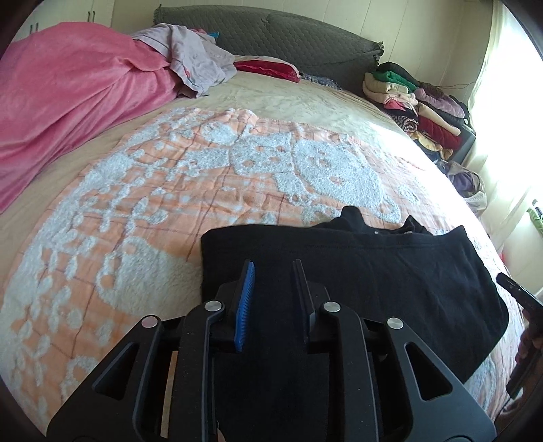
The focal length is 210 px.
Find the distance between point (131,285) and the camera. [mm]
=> I'd estimate 143mm.
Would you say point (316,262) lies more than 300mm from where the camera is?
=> no
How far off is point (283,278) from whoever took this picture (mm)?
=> Its depth is about 151mm.
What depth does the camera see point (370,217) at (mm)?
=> Somewhere near 283mm.
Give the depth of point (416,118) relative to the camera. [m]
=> I'd say 1.192m.
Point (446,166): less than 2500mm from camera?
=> yes
